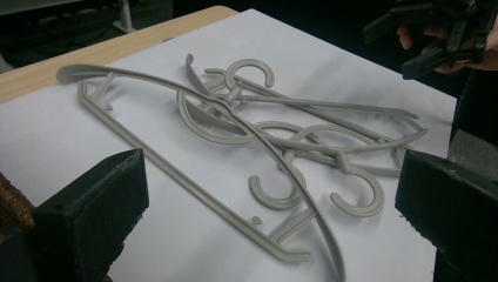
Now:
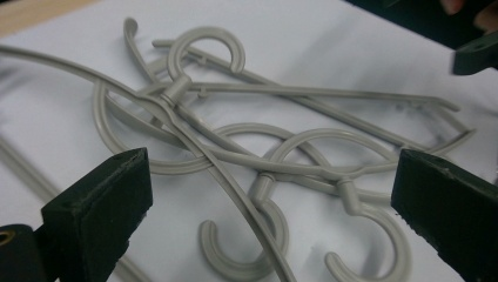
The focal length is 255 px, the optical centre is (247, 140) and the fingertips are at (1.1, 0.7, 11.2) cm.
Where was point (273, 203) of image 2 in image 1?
[295, 166]
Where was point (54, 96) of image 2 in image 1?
[144, 102]
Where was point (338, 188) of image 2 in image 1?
[336, 159]
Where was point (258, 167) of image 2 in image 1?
[284, 146]
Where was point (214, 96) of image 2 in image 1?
[249, 105]
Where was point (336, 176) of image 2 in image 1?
[335, 151]
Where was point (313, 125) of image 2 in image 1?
[316, 123]
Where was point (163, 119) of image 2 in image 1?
[225, 112]
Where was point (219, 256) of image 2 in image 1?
[263, 195]
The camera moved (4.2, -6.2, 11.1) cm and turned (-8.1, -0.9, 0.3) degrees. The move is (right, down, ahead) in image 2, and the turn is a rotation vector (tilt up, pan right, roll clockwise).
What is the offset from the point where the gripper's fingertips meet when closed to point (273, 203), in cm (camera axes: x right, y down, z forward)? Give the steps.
Match in image 1: (295, 166)
Lens distortion: small
Corrected for the turn = (295, 166) rotated by (8.1, 0.9, -0.3) degrees = (299, 130)
Parallax in y = 130 - 203 = -73 px
Pixels from centre = 130 - 140 = -10 px
Depth = (focal length * move down - pixels from centre * move ahead) / parallax = (255 * (-6.2) - (-10) * 11.1) / (-73) = (-1581 - (-111)) / (-73) = -1470 / (-73) = 20.1 cm
Right of the camera = (x - centre x) * depth / focal length = (273 - 247) * 20.1 / 255 = 2.0 cm
Down from the camera = (y - centre y) * depth / focal length = (203 - 140) * 20.1 / 255 = 5.0 cm
From the fingertips = (right, down, depth) - fingertips = (2.0, 5.0, 20.1) - (1.1, 0.7, 11.2) = (0.9, 4.3, 8.9) cm
Would closing now pinch that exact spot? no
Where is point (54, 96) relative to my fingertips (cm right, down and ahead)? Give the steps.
Match in image 1: (144, 102)
Lens distortion: small
Corrected for the turn = (144, 102) rotated by (8.1, 0.9, -0.3) degrees = (145, 65)
Parallax in x = 145 - 54 = 91 px
Pixels from centre = 145 - 247 = -102 px
Depth = (focal length * move right - pixels from centre * move ahead) / parallax = (255 * 4.2 - (-102) * 11.1) / 91 = (1071 - (-1132.2)) / 91 = 2203.2 / 91 = 24.2 cm
Right of the camera ~ -18.5 cm
Down from the camera ~ -4.2 cm
From the fingertips = (right, down, depth) - fingertips = (-18.5, -4.2, 24.2) - (1.1, 0.7, 11.2) = (-19.6, -4.9, 13.0) cm
Would closing now pinch that exact spot? no
